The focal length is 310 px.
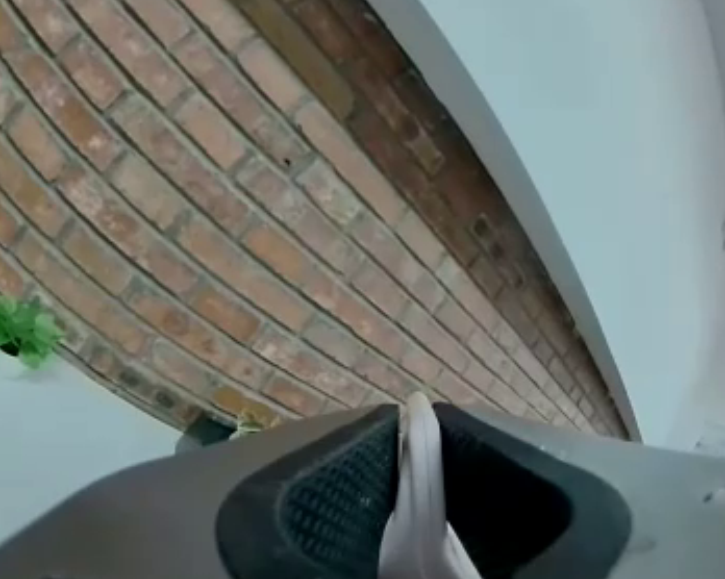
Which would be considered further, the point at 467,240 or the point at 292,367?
the point at 467,240

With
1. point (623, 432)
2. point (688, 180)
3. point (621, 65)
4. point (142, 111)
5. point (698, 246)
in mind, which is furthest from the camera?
point (623, 432)

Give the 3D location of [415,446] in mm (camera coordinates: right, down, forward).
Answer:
(16, 53, 101)

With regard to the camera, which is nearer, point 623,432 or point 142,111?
point 142,111

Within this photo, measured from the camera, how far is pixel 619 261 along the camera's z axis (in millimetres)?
579

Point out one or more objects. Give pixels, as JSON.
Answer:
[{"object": "calculator", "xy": [426, 555]}]

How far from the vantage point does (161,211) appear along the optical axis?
0.402 metres

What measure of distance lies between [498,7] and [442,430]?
20.59 inches

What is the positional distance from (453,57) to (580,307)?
660 millimetres

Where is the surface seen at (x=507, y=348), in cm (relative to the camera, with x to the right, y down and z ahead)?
(36.1, 16.0, 74.4)

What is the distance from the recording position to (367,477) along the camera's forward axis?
0.294ft

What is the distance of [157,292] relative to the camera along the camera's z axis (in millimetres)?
430

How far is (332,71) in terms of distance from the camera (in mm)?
418

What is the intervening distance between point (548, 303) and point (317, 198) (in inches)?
26.27

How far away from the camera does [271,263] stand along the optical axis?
18.84 inches

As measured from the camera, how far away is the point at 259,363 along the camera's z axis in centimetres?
51.7

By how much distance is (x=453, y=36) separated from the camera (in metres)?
0.318

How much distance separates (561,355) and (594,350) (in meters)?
0.111
